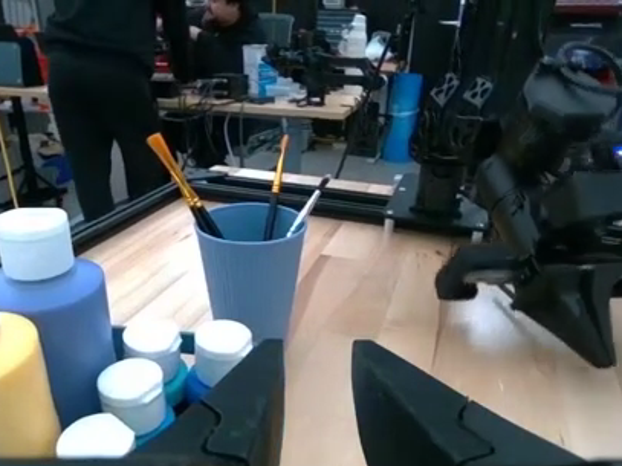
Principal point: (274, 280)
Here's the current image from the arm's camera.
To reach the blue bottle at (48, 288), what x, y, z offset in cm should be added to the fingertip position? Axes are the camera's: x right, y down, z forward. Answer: -10.1, -1.6, 8.7
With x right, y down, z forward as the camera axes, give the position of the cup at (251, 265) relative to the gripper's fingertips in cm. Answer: -2.6, -2.9, 23.8
